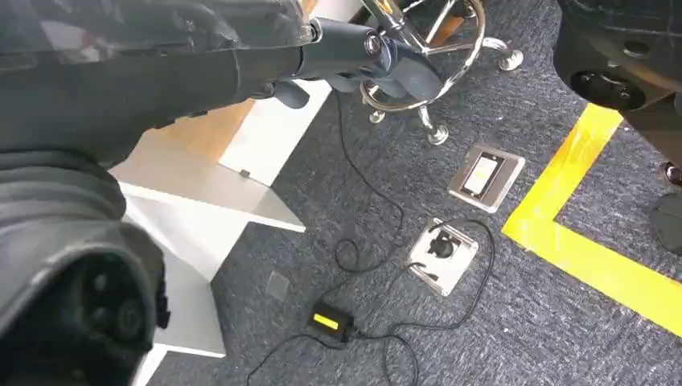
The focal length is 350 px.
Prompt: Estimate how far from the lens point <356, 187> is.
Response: Around 35.3 in.

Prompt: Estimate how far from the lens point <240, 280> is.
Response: Around 42.1 in.

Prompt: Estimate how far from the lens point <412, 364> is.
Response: Around 24.9 in.

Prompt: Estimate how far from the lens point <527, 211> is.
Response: Around 23.5 in.

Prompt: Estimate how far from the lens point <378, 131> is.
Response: Around 36.2 in.

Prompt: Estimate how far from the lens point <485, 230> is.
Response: Around 25.0 in.

